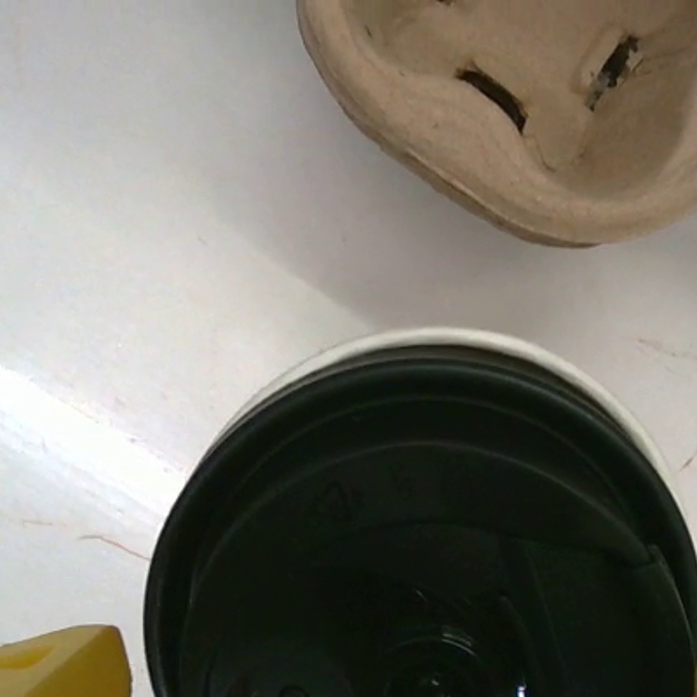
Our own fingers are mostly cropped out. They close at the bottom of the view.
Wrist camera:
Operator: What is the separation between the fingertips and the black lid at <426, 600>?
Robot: 0.009 metres
